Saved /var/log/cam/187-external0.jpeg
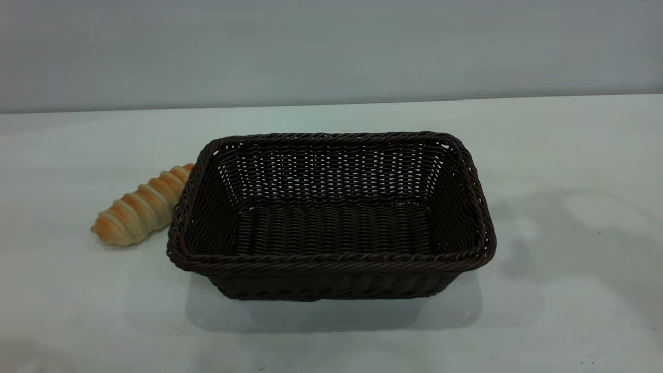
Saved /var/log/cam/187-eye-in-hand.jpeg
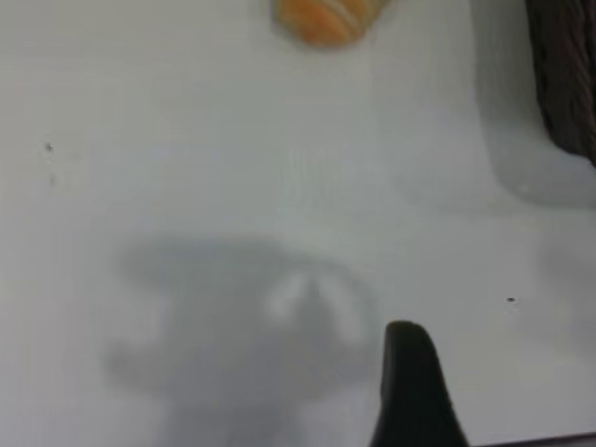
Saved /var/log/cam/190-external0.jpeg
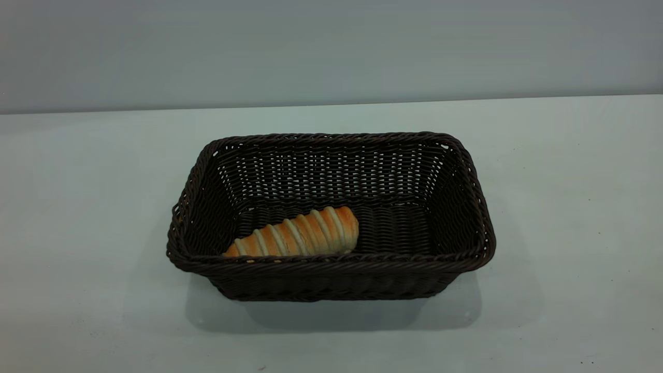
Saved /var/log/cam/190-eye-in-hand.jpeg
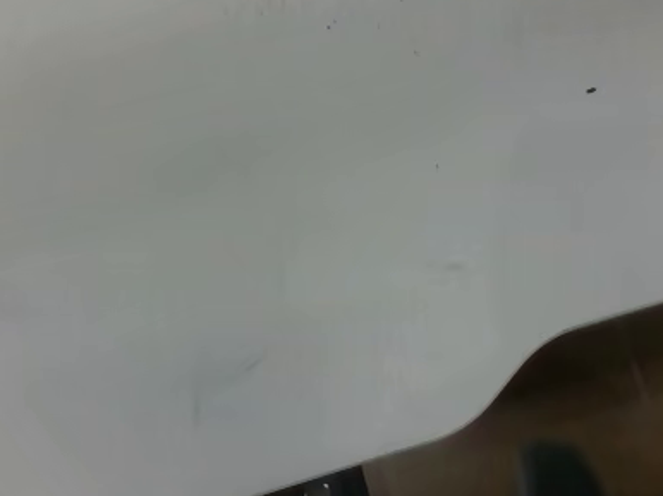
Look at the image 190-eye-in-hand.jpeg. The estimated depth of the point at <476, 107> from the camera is 0.421 m.
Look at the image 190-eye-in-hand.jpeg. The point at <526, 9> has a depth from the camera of 0.430 m.
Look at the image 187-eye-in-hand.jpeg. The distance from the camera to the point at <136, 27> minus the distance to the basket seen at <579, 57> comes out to 0.074 m.
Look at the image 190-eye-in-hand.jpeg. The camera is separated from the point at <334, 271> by 0.407 m.
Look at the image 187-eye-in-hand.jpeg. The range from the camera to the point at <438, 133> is 0.416 m.
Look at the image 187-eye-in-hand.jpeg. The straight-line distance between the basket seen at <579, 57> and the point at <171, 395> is 0.296 m.
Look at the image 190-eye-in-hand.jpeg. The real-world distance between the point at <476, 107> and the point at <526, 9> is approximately 0.046 m.
